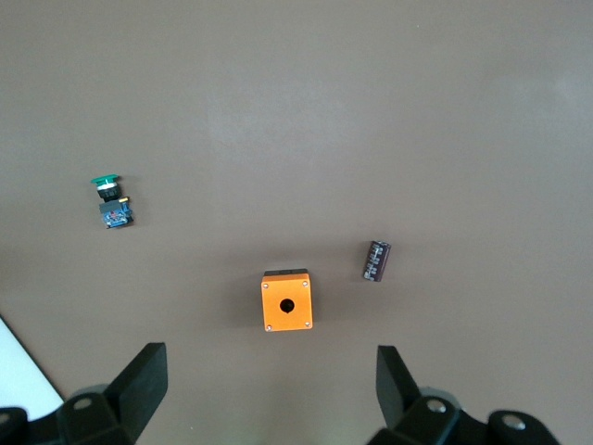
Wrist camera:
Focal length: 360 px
Query: Is the fingertip distance to the orange box @ (x=284, y=287) shorter than 60 centimeters?
Result: Yes.
